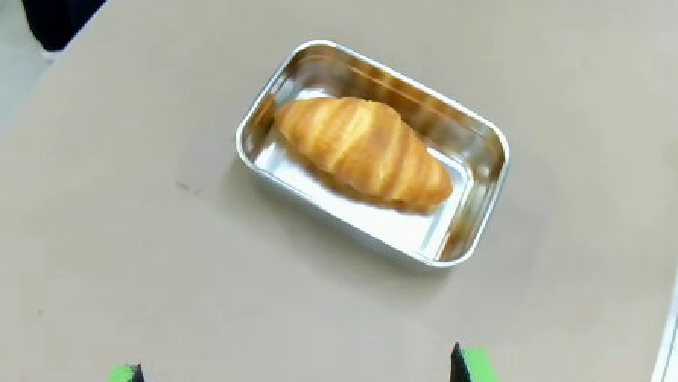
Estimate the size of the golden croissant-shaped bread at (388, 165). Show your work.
Actual span ≈ 12.6 cm
Opposite edges: (308, 100), (435, 204)
Apparent span = √((435 − 308)² + (204 − 100)²) = 164 px
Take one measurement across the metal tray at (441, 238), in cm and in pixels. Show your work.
Actual span ≈ 19.1 cm
Opposite edges: (261, 93), (489, 210)
Apparent span = √((489 − 261)² + (210 − 93)²) = 256 px
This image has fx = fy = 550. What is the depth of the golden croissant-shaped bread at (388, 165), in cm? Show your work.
Depth = focal length × actual span / apparent span = 550 × 12.6 / 164 = 42.3 cm
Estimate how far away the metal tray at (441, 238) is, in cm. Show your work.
Depth = focal length × actual span / apparent span = 550 × 19.1 / 256 = 41.0 cm
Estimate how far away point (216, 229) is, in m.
0.413
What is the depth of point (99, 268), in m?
0.395
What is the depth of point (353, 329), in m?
0.393
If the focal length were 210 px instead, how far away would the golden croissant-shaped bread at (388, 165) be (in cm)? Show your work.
Depth = focal length × actual span / apparent span = 210 × 12.6 / 164 = 16.1 cm
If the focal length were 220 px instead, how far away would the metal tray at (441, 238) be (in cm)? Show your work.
Depth = focal length × actual span / apparent span = 220 × 19.1 / 256 = 16.4 cm
